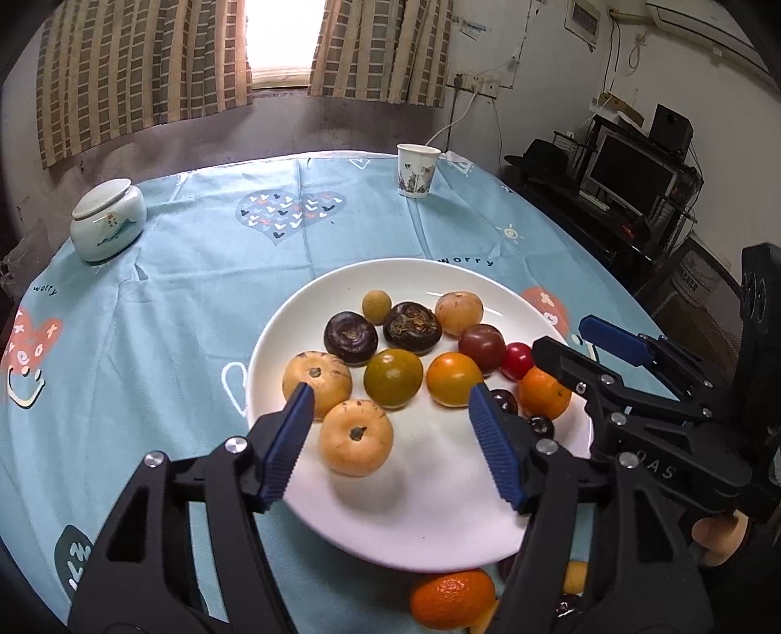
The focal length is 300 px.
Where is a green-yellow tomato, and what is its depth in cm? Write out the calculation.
Pixel: (393, 377)
Opposite edges: (368, 363), (417, 392)
Span in the image = sqrt((417 - 368)^2 + (392 - 363)^2) = 57 px
True span: about 3.8 cm
Distance from the camera = focal length * true span / span in the image = 300 * 3.8 / 57 = 20.0 cm
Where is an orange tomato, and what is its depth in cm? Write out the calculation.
Pixel: (453, 379)
Opposite edges: (436, 403), (466, 356)
Span in the image = sqrt((466 - 436)^2 + (403 - 356)^2) = 56 px
True span: about 3.9 cm
Distance from the camera = focal length * true span / span in the image = 300 * 3.9 / 56 = 20.9 cm
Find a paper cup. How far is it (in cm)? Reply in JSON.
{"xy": [415, 169], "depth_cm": 43.9}
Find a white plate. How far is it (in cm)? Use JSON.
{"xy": [430, 526], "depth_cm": 14.5}
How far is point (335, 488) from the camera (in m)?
0.156
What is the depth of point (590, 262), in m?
0.395
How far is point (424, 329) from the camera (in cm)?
23.0
